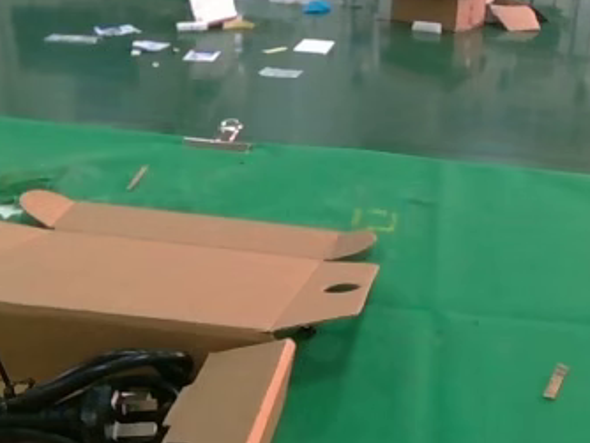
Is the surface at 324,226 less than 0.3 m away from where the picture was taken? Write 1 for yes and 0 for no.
0

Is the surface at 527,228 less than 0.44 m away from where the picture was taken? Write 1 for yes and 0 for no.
0

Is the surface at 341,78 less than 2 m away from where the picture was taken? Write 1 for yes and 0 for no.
0

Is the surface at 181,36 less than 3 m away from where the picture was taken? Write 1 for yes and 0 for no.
0

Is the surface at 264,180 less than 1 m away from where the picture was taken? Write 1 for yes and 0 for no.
1

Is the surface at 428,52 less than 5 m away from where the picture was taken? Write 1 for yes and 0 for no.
1

